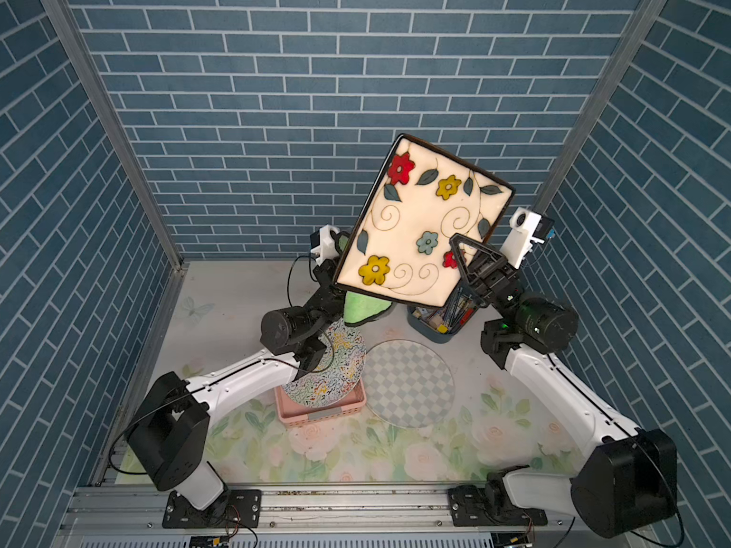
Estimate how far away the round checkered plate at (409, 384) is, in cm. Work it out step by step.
Edge pixels: (409, 339), (409, 429)
Physical span ≈ 24.9 cm
Span in pixels = 429 - 339 = 90 px
Focal length ≈ 350 px
Depth = focal length · physical span / span in pixels = 350 · 24.9 / 90 = 96.8 cm
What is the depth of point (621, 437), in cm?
42.6
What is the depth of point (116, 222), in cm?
92.4
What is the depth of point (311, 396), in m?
0.89
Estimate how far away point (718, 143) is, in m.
0.60
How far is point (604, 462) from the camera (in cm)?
40.7
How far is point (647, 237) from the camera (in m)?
0.73
